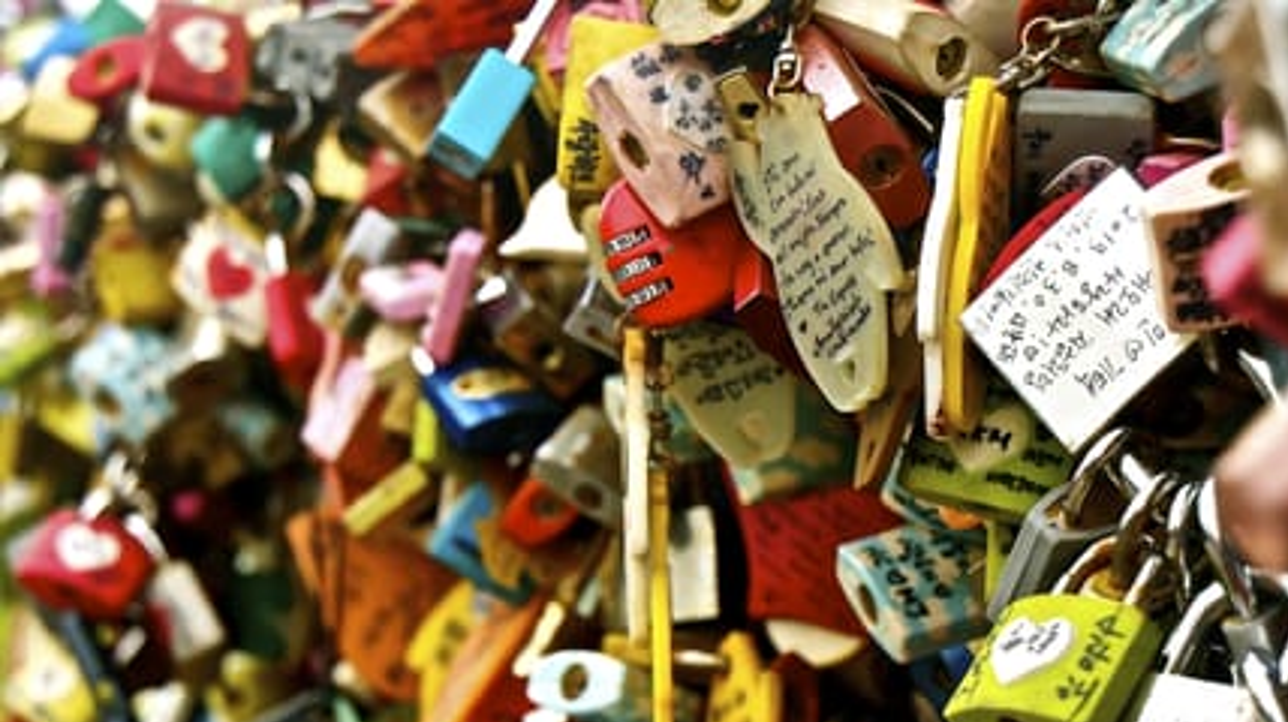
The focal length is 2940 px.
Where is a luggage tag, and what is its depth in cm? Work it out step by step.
Position in the image: (814, 236)
Endpoints: (741, 73), (871, 401)
Apparent size = sqrt((871 - 741)^2 + (401 - 73)^2) = 353 px
Physical size: about 7.8 cm
Depth = focal length * physical size / apparent size = 2940 * 7.8 / 353 = 65.0 cm
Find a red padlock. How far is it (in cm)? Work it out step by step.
Position in the image: (669, 260)
Endpoints: (600, 227), (732, 290)
Apparent size = sqrt((732 - 600)^2 + (290 - 227)^2) = 146 px
Physical size: about 3.4 cm
Depth = focal length * physical size / apparent size = 2940 * 3.4 / 146 = 68.5 cm
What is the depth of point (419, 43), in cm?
82.7
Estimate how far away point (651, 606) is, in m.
0.730
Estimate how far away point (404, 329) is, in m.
0.862
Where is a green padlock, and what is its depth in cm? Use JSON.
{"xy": [1063, 663], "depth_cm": 59.2}
